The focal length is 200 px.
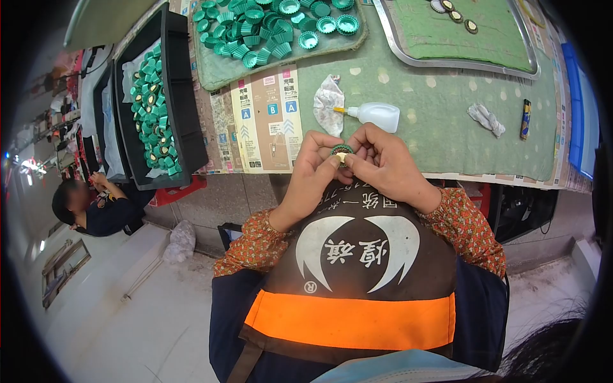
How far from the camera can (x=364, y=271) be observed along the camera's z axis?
21.5 centimetres

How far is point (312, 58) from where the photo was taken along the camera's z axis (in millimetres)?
270

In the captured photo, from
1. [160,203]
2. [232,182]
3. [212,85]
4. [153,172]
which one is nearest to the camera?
[212,85]

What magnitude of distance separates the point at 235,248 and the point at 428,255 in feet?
1.065

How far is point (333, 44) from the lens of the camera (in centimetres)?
24.5

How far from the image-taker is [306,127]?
327 millimetres

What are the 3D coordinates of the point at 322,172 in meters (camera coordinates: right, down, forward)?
(0.017, -0.025, 0.250)

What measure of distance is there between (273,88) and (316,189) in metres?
0.201

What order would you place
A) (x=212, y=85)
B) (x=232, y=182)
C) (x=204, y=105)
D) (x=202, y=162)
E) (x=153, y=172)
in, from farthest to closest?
(x=232, y=182) → (x=153, y=172) → (x=202, y=162) → (x=204, y=105) → (x=212, y=85)

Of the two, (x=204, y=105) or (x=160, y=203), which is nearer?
(x=204, y=105)

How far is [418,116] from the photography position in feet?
0.873

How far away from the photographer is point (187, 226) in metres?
1.775

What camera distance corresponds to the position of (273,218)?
12.15 inches

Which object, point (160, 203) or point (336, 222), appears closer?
point (336, 222)

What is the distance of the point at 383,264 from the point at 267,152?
283 mm

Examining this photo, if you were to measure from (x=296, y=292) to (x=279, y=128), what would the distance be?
0.269 m

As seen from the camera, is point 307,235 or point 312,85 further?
point 312,85

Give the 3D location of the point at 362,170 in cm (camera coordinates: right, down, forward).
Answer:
(6.7, -2.7, 23.8)

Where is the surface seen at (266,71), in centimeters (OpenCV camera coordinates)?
(-7.6, -21.5, 30.0)

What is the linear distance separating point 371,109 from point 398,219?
16.3 cm

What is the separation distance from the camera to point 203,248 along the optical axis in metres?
1.846

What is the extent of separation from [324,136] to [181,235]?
200.2 centimetres

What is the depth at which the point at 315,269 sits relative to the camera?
22.2 cm
